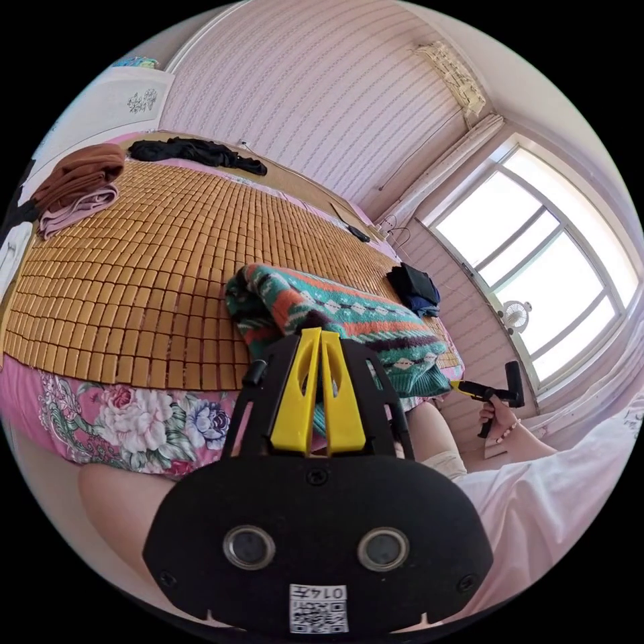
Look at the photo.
Is the spot at (481, 371) nearer the camera than the spot at (202, 439) is? True or false? -> false
Where along the depth axis is the spot at (310, 233), counting from the camera? No need to be exact. Don't use digits. -> six hundred five millimetres
How much farther from the camera is the spot at (365, 227) than the spot at (359, 435)? No need to be exact. Don't use digits. -> one thousand one hundred fifty-nine millimetres
Does the spot at (463, 320) or the spot at (384, 221) sit farther from the camera? -> the spot at (384, 221)
